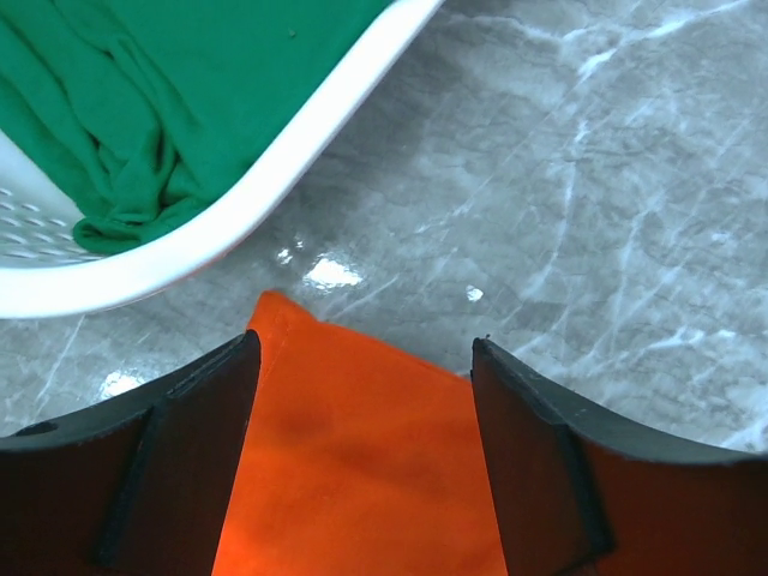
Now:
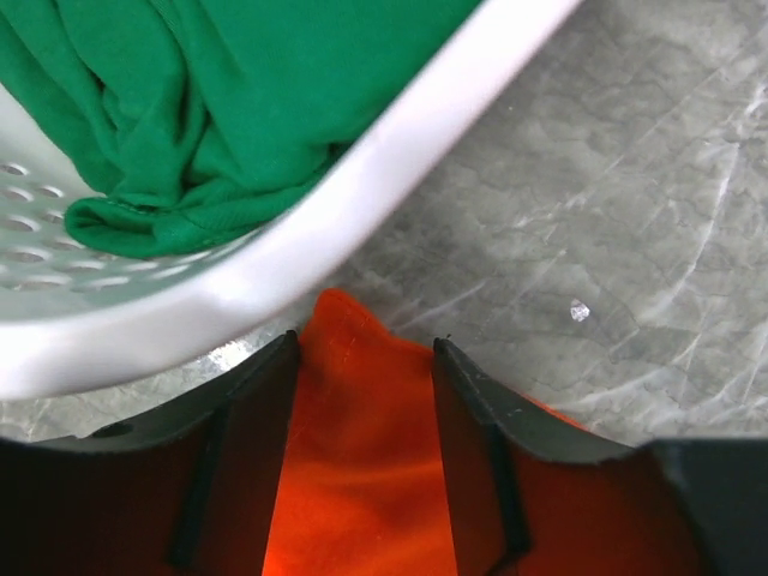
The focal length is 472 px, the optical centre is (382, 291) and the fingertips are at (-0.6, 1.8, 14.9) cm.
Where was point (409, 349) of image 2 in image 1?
[344, 333]
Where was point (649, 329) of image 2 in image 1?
[530, 304]
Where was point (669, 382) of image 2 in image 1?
[551, 345]
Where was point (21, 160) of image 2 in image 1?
[32, 202]
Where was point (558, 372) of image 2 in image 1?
[463, 343]
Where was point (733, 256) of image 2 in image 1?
[584, 244]
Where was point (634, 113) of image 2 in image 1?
[495, 145]
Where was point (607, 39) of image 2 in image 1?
[469, 95]
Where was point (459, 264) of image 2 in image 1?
[376, 264]
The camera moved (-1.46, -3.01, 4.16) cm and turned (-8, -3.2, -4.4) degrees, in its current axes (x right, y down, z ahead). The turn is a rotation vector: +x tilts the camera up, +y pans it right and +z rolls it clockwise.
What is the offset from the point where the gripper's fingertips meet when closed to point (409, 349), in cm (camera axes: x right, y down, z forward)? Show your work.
Match in image 1: (344, 333)
Lens distortion: small
Without the rotation = (344, 333) rotated by (8, 3.2, 4.4) degrees = (370, 265)
Shift in y = 265 - 349 = -84 px
Pixels from centre = 265 - 291 = -26 px
Depth = (focal length * move down - pixels from centre * move ahead) / shift = (472 * (-3.01) - (-26) * 4.16) / (-84) = (-1420.72 - (-108.16)) / (-84) = -1312.56 / (-84) = 15.6 cm
Right of the camera = (x - centre x) * depth / focal length = (409 - 382) * 15.6 / 472 = 0.9 cm
Down from the camera = (y - centre y) * depth / focal length = (349 - 291) * 15.6 / 472 = 1.9 cm
Offset = (right, down, depth) - fingertips = (0.9, 1.9, 15.6) - (-0.6, 1.8, 14.9) = (1.5, 0.1, 0.7) cm
Would closing now pinch that exact spot? yes
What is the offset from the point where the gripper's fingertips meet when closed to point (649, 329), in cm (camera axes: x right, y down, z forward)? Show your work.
Match in image 1: (530, 304)
Lens distortion: small
Without the rotation = (530, 304) rotated by (8, 3.2, 4.4) degrees = (561, 250)
Shift in x = 561 - 649 = -88 px
Pixels from centre = 561 - 382 = 179 px
Depth = (focal length * move right - pixels from centre * move ahead) / shift = (472 * (-1.46) - 179 * 4.16) / (-88) = (-689.12 - 744.64) / (-88) = -1433.76 / (-88) = 16.3 cm
Right of the camera = (x - centre x) * depth / focal length = (649 - 382) * 16.3 / 472 = 9.2 cm
Down from the camera = (y - centre y) * depth / focal length = (329 - 291) * 16.3 / 472 = 1.3 cm
Offset = (right, down, depth) - fingertips = (9.2, 1.3, 16.3) - (-0.6, 1.8, 14.9) = (9.8, -0.5, 1.4) cm
Would closing now pinch that exact spot? no
